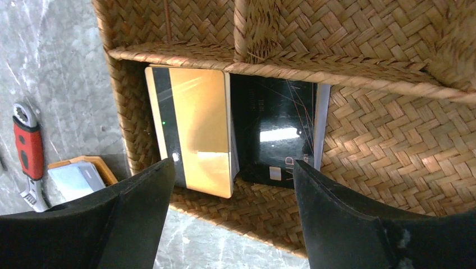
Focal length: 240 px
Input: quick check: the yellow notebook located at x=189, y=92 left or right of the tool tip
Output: left
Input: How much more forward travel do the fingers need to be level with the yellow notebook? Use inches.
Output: 1.2
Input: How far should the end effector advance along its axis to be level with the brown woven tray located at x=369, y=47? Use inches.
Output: 1.7
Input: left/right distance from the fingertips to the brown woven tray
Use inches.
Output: 3.0 right
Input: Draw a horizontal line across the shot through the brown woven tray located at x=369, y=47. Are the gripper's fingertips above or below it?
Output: below
